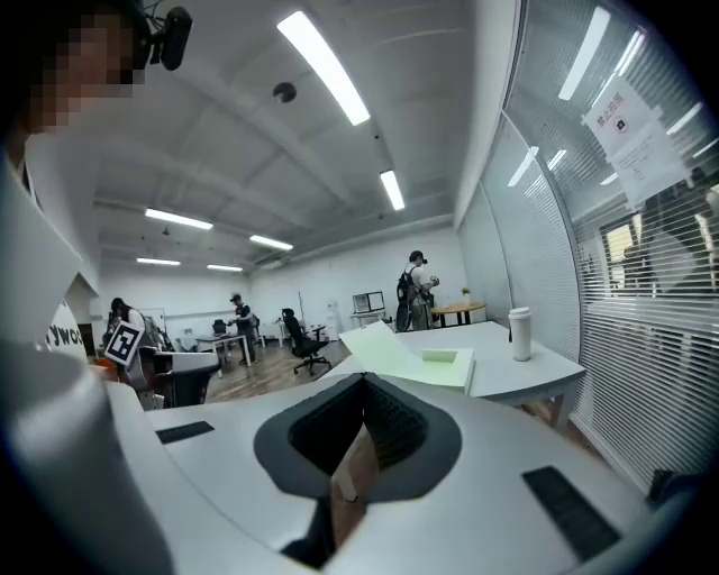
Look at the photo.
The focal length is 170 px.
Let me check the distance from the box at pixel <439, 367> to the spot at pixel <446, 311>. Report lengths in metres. Somewhere around 1.80 m.
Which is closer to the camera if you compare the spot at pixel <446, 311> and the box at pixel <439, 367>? The closer one is the box at pixel <439, 367>.
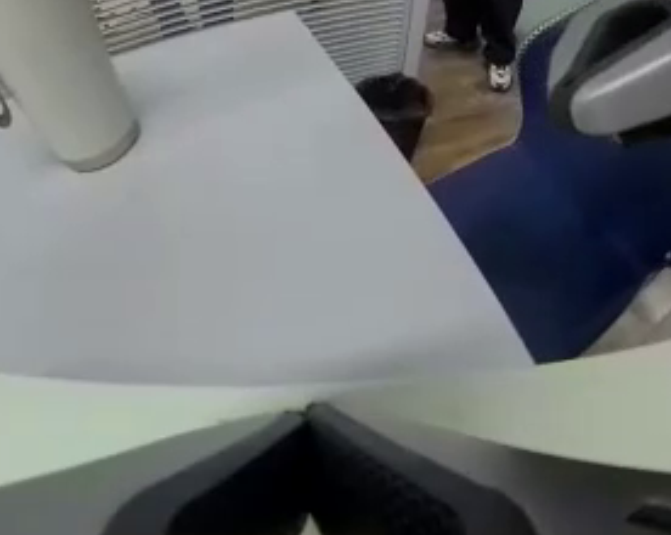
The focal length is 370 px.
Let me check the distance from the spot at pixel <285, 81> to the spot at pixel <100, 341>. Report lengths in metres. Somewhere around 0.23 m.
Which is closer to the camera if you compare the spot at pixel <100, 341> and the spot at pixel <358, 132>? The closer one is the spot at pixel <100, 341>.
